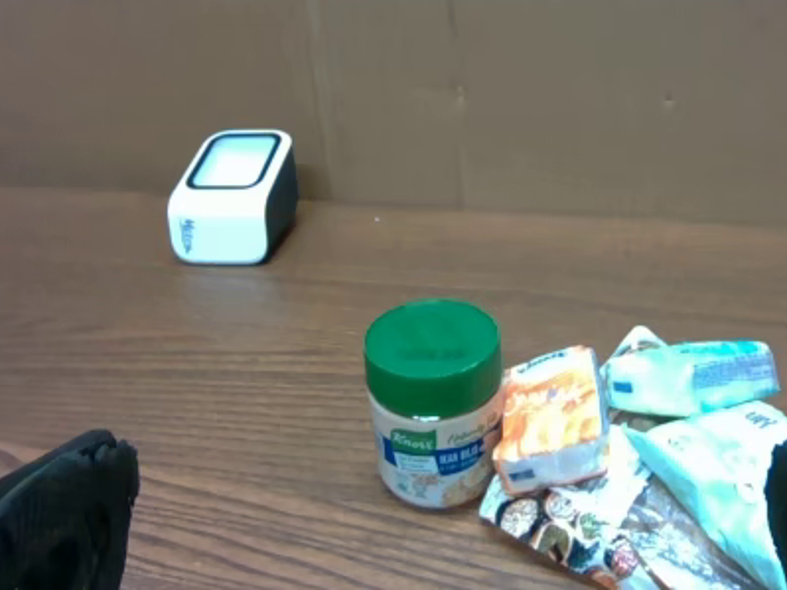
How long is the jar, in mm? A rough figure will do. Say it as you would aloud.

one hundred millimetres

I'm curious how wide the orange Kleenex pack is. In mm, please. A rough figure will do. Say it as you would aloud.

forty-seven millimetres

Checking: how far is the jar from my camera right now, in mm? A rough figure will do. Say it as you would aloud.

two hundred ninety-nine millimetres

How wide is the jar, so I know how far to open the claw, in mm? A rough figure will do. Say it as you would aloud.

sixty millimetres

